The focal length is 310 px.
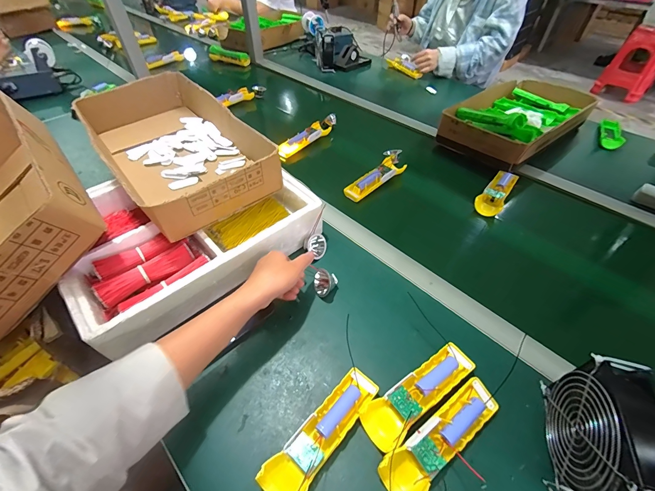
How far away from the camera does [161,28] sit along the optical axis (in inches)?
65.88

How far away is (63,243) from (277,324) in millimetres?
293

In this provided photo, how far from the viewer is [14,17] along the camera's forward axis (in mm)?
1341

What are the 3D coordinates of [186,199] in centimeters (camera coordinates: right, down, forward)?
(-20.3, -6.6, 44.8)

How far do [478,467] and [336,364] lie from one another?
19.5cm

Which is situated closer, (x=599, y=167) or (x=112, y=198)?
(x=112, y=198)

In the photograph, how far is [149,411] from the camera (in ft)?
0.976

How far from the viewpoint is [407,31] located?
1.201 m

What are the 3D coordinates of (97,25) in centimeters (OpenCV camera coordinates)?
(-117.6, -112.9, 159.0)

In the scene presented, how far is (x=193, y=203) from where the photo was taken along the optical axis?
0.457m

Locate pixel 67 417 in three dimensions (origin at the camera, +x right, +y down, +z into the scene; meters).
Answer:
(-0.221, 0.147, 0.264)

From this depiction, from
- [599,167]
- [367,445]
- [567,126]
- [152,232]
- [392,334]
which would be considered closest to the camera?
[367,445]

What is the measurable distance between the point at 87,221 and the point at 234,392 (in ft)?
0.950

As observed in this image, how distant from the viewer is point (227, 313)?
0.365m

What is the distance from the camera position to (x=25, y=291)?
391 mm

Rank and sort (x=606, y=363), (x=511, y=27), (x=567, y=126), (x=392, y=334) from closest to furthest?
(x=606, y=363) → (x=392, y=334) → (x=567, y=126) → (x=511, y=27)

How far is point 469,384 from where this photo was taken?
391mm

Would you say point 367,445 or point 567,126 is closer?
point 367,445

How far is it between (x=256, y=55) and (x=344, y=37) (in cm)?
35.7

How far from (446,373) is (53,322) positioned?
0.544 meters

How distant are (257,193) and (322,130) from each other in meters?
0.377

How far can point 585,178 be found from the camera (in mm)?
910

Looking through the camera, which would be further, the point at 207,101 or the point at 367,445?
the point at 207,101
